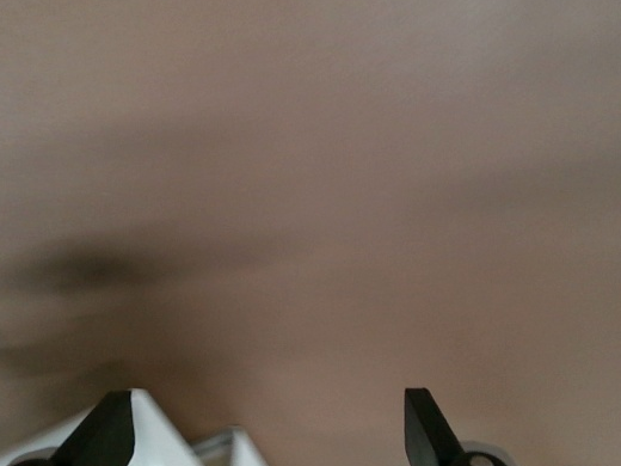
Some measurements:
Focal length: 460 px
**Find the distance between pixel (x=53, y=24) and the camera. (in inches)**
approximately 14 inches

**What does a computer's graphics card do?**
It processes and produces the images shown on the screen.

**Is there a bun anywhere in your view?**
No, I don't see a bun.

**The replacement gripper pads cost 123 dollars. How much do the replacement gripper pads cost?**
The replacement gripper pads cost 123 dollars.

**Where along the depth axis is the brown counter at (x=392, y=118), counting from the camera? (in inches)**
approximately 16 inches

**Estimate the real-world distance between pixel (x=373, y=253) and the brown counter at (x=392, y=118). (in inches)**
approximately 5 inches

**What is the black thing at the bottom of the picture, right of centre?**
A gripper finger

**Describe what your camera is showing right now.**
Most of the view is a plain, brownish surface with soft, blurry shadows, darkest on the left. Two black gripper fingers poke in along the bottom edge, and a white angular object is beside the left one.

